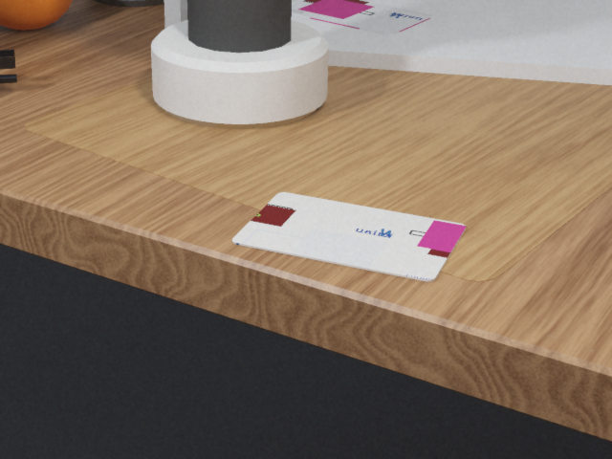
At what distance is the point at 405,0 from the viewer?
78.4 centimetres

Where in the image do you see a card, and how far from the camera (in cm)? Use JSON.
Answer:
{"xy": [353, 235], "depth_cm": 48.5}

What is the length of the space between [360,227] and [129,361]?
108.8cm

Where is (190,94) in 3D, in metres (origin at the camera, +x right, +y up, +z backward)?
(-0.058, 0.068, -0.588)

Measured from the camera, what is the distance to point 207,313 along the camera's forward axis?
5.421ft

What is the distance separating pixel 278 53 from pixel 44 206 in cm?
15.1

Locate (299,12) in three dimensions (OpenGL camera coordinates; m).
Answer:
(-0.004, 0.139, -0.749)

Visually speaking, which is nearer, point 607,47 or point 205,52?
point 205,52

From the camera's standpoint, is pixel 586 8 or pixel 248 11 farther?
pixel 586 8

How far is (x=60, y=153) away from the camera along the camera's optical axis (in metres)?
0.56

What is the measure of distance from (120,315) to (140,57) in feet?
3.24

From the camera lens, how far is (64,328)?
1609 mm

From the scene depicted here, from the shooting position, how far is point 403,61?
0.68 metres

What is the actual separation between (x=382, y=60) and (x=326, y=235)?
0.22 meters

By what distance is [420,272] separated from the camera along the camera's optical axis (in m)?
0.46

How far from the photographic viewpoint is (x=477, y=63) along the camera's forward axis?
2.203ft

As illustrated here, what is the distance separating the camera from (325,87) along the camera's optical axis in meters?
0.62

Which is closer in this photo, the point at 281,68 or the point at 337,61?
the point at 281,68
